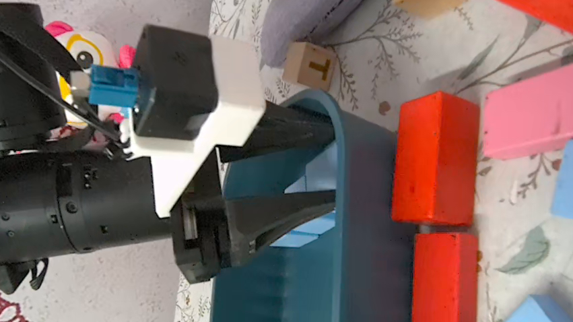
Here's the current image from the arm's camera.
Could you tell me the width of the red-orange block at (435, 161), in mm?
39
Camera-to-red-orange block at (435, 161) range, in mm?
220
